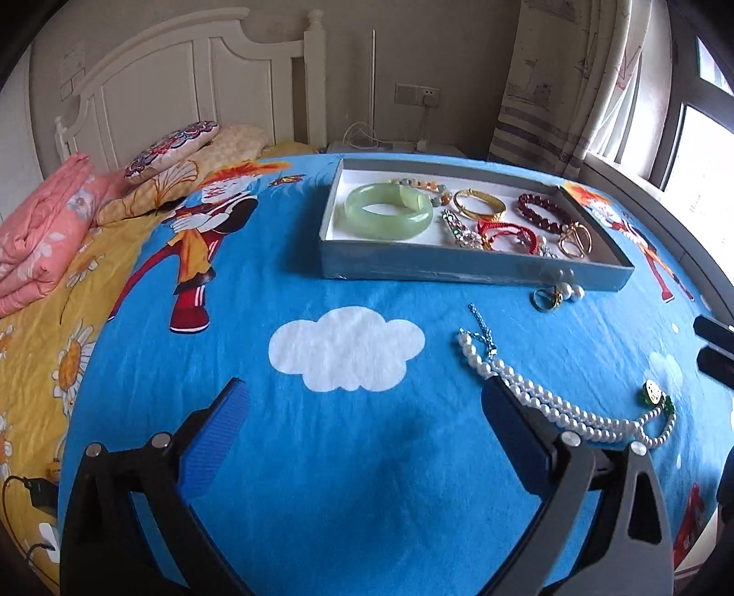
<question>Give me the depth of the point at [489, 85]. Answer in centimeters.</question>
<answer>80.1 centimeters</answer>
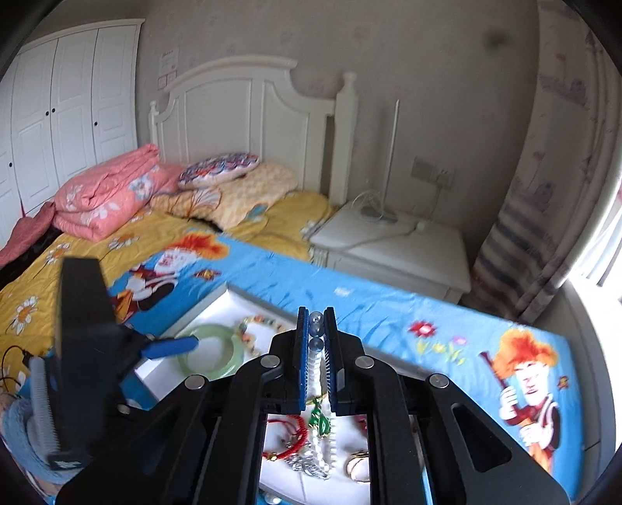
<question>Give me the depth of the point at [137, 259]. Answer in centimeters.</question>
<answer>61.5 centimeters</answer>
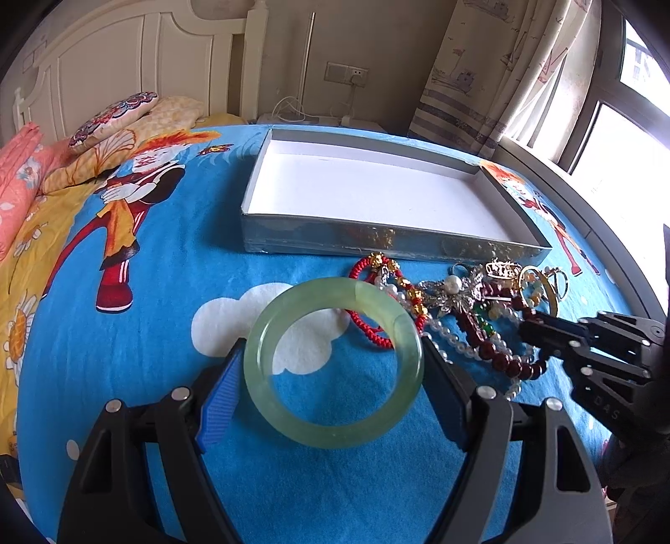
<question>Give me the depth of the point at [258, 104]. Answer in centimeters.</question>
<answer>84.9 centimeters</answer>
